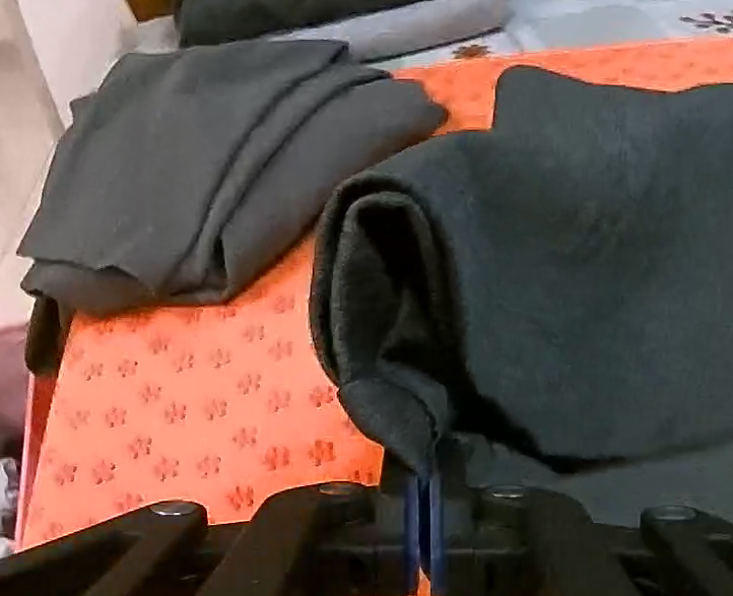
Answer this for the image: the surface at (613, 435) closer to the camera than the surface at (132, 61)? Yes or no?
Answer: yes
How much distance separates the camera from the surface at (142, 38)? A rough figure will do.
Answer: ~59 cm
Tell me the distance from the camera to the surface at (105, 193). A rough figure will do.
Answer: ~39 cm
